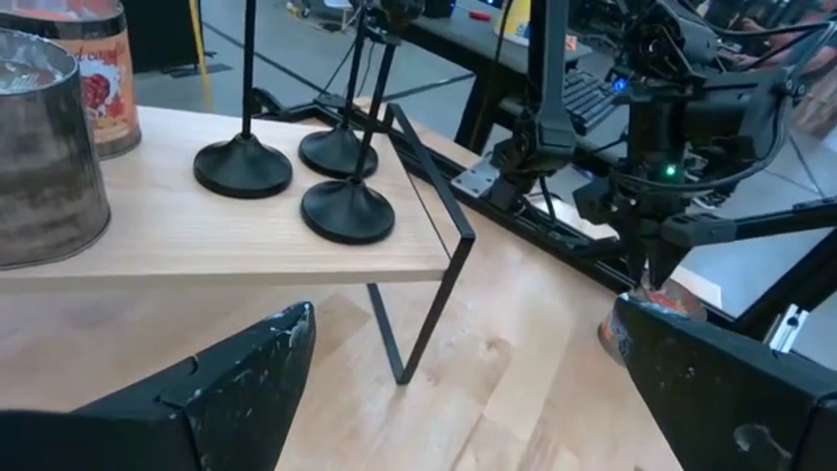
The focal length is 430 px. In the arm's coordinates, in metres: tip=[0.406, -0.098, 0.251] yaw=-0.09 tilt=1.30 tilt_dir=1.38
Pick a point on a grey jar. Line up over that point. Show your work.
Grey jar: at (47, 149)
Going straight down, the gripper lands: below the picture
Gap right in the picture ≈ -0.165 m
Gap up in the picture ≈ 0.095 m
Picture right, in the arm's axes = (cos(yaw), sin(yaw)) = (cos(-0.09), sin(-0.09)) = (0.996, -0.090)
Picture up, in the arm's axes = (-sin(yaw), cos(yaw)) = (0.090, 0.996)
Move = gap right × picture right + gap up × picture up = -0.165 × (0.996, -0.090) + 0.095 × (0.090, 0.996) = (-0.156, 0.109) m
New position = tip + move = (0.406, -0.098) + (-0.156, 0.109) = (0.250, 0.011) m
Distance to move = √((-0.156)² + 0.109²) = 0.190 m
Lined up already (within 0.02 m)? 0.190 ≥ 0.02, so no
